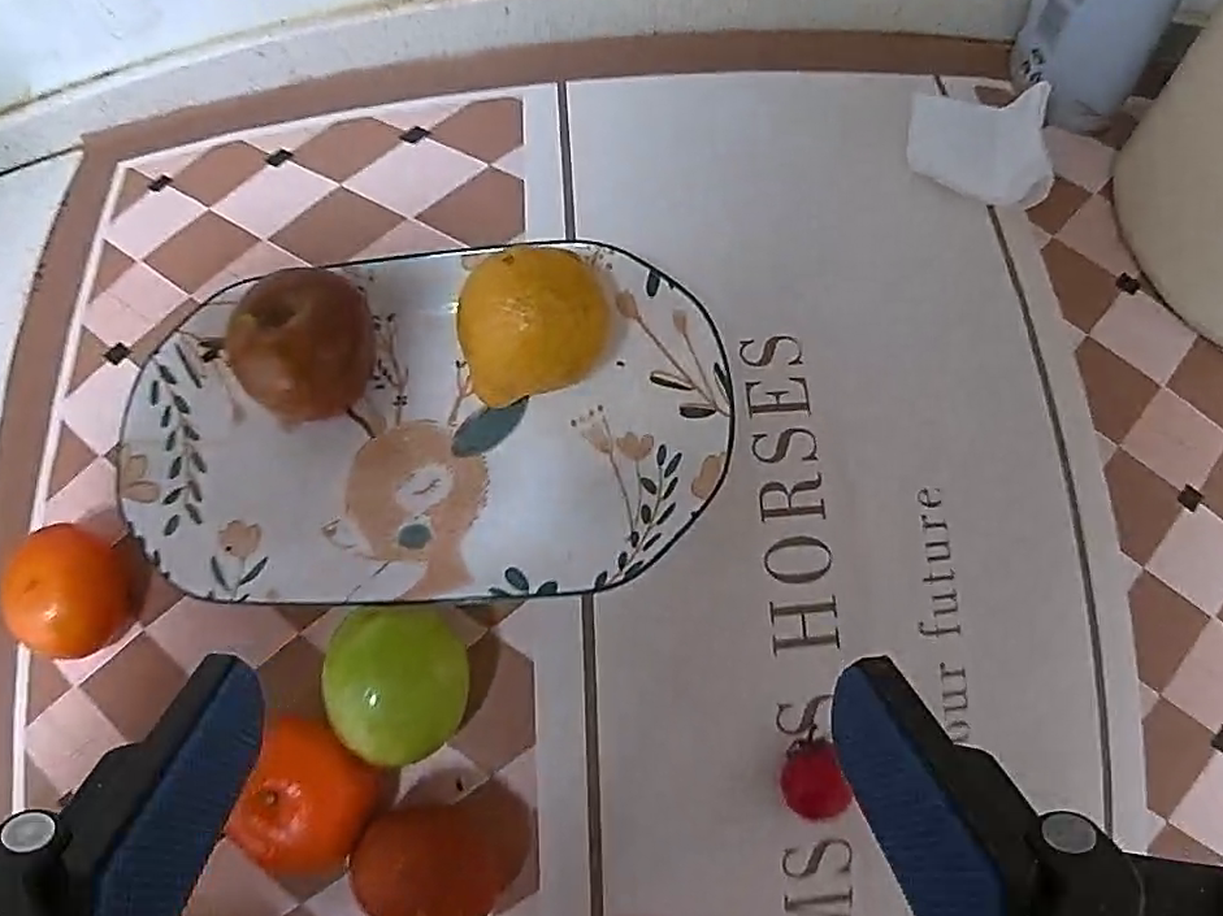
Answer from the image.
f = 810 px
the green apple at 395,686 width: 56mm.
the yellow lemon at 534,322 width, estimated: 63mm.
the oval patterned plate at 629,463 depth value: 337mm.
the yellow lemon at 534,322 camera depth: 305mm.
range the yellow lemon at 534,322 to the oval patterned plate at 629,463: 74mm.
est. distance the brown pear at 300,342 to the green apple at 395,686: 142mm.
